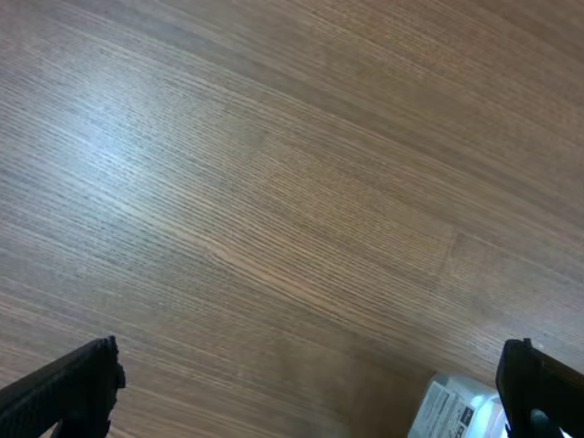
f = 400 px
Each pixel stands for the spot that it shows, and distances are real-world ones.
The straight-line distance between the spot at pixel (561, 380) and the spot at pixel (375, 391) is 0.232 m.
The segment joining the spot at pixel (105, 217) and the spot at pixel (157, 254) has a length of 0.043 m.
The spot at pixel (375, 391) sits 0.281 m from the camera.
